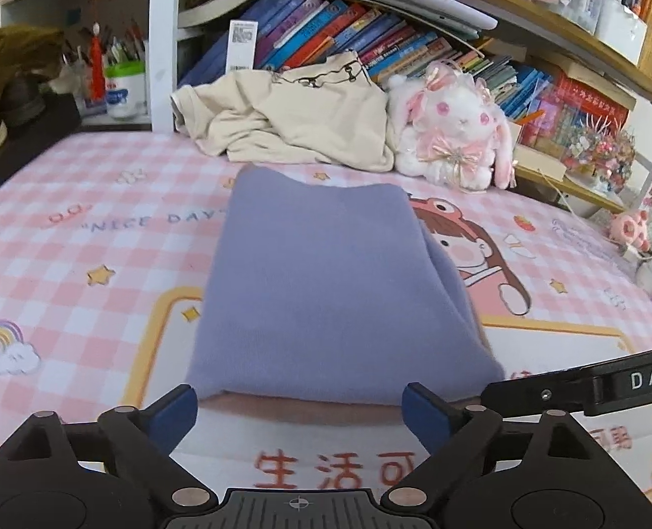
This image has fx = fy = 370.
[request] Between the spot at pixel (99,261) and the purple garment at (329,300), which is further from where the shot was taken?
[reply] The spot at pixel (99,261).
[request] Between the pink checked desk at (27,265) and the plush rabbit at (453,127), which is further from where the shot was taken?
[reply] The plush rabbit.
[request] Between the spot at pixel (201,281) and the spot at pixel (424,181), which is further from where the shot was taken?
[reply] The spot at pixel (424,181).
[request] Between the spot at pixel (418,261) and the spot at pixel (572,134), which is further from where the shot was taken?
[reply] The spot at pixel (572,134).
